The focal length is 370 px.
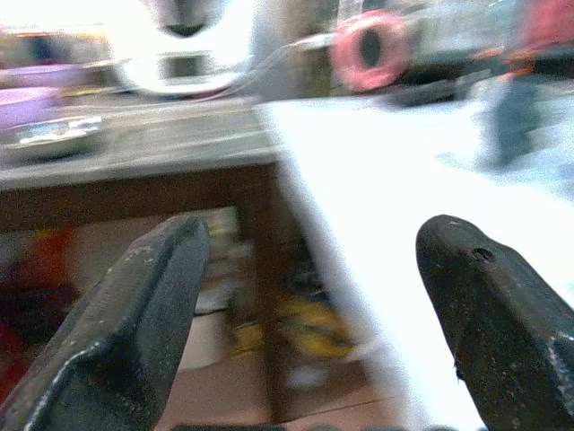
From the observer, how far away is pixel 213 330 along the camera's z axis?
948 millimetres

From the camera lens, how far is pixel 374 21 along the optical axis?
2.429 ft

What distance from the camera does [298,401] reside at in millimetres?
915

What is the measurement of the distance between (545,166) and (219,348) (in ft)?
2.860

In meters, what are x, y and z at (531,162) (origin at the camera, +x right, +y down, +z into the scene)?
(0.284, -0.061, 0.428)

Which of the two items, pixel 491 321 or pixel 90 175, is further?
pixel 90 175

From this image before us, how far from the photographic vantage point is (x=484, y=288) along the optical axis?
0.232 ft

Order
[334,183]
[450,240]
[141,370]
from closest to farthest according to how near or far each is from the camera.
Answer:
[141,370] → [450,240] → [334,183]

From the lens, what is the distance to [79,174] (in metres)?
0.453

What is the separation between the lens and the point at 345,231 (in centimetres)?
32.4

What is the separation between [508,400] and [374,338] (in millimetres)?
190

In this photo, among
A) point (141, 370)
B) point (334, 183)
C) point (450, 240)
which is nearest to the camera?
point (141, 370)

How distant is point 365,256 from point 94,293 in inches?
9.56

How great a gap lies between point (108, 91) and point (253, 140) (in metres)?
0.522

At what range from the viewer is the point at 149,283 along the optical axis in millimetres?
65

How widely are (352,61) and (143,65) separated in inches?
18.26

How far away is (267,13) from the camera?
92.9cm

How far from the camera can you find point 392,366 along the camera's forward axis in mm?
222

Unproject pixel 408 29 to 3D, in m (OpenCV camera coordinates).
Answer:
(0.260, -0.408, 0.801)

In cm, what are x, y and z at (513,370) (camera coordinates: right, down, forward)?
(4.0, 2.8, 6.4)

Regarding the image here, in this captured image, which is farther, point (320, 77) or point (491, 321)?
point (320, 77)

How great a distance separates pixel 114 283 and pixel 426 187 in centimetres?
36.5

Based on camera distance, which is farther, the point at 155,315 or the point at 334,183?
the point at 334,183
